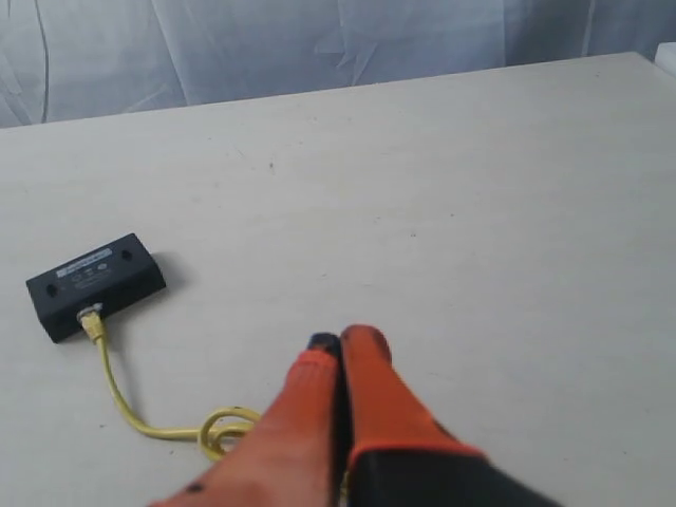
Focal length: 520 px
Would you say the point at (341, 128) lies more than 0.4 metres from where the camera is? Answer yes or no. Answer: Yes.
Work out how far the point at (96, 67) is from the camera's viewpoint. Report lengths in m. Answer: 0.75 metres.
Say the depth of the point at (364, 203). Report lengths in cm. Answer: 45 centimetres.
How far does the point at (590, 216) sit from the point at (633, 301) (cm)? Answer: 9 centimetres.
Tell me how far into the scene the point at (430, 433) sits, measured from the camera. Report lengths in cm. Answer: 7 centimetres.
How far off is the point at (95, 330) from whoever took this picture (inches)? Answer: 14 inches.
